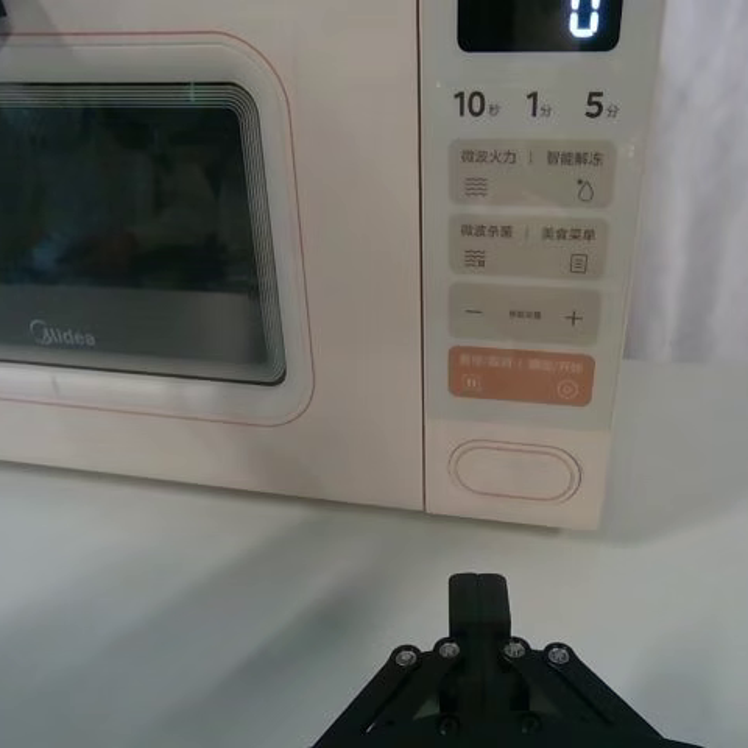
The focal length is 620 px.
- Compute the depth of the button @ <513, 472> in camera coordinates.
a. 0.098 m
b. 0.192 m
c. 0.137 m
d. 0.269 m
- d
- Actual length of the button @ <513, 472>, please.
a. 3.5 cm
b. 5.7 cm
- b
